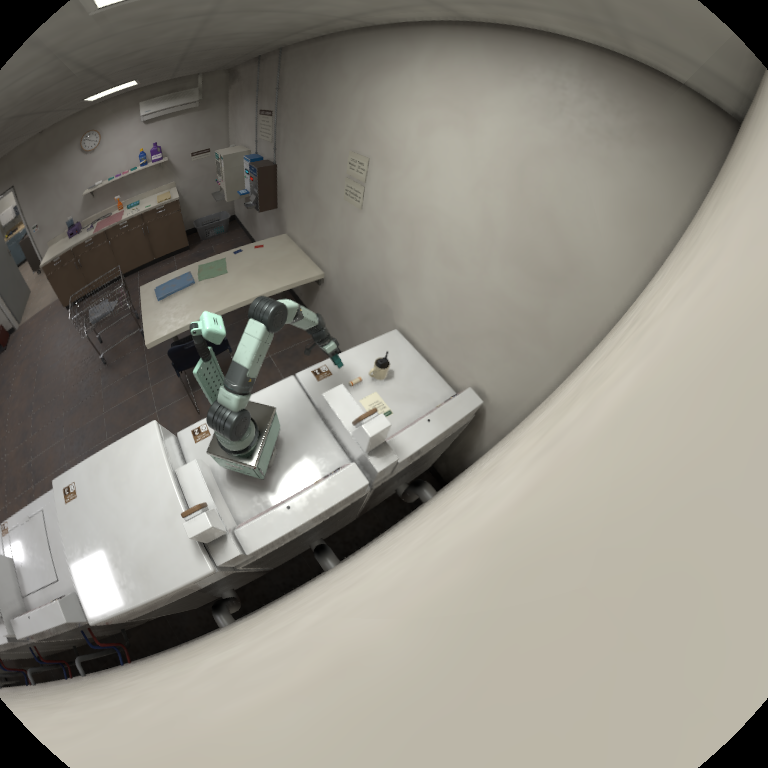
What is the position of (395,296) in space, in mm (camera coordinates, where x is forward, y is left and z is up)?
(1681, -67, 506)

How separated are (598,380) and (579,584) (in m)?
0.221

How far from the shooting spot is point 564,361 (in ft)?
3.241

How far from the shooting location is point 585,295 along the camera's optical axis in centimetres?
81.0

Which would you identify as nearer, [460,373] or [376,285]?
[460,373]

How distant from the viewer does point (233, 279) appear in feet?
6.805

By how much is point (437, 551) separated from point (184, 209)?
523.9cm

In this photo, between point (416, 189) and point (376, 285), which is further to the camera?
point (376, 285)

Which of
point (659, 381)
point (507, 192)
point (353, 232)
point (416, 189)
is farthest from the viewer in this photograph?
point (353, 232)

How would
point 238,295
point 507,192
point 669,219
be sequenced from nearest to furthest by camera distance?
point 669,219 < point 507,192 < point 238,295

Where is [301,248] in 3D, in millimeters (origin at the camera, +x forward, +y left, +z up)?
(2442, 745, 1223)

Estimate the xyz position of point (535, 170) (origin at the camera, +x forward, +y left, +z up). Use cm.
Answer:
(72.3, -50.2, 70.7)

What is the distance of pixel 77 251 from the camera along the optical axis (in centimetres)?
211.0

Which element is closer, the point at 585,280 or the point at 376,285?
the point at 585,280

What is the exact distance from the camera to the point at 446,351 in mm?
1536

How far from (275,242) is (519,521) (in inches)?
115.13

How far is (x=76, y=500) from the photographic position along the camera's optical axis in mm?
685

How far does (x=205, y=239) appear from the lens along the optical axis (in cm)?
364.1

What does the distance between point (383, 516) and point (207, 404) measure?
1.715m

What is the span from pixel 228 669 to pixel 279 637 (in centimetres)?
4.5

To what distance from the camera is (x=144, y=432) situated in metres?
0.933

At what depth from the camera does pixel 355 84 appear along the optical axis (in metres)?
1.028

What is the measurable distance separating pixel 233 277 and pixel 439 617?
2.541 m
